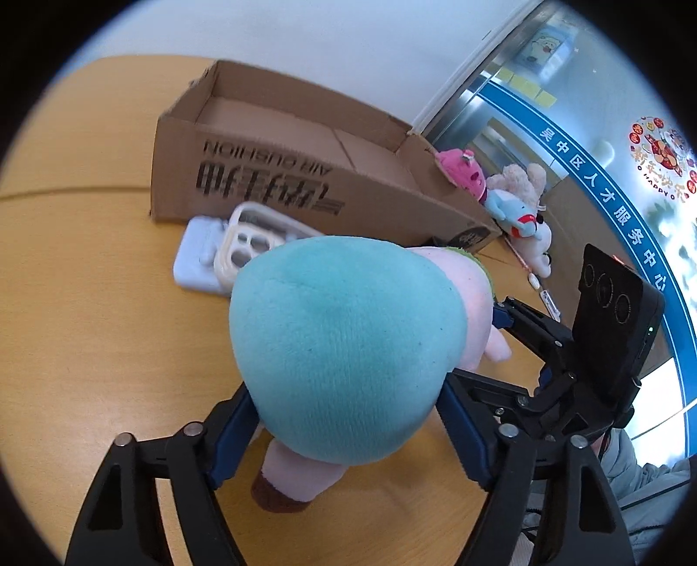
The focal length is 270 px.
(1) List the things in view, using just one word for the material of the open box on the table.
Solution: Cardboard
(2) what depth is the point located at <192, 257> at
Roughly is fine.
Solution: 17 centimetres
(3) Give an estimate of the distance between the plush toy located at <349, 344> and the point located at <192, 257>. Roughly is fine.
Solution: 15 centimetres
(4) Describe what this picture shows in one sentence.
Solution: A black gripper holds a teal and pink plush toy over a wooden table, with phone cases and an open cardboard box behind it, more soft toys to the right, and a second black gripper nearby.
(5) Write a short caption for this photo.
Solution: Robot gripper holding a plush toy
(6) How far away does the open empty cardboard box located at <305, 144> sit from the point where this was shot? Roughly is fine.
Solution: 36 centimetres
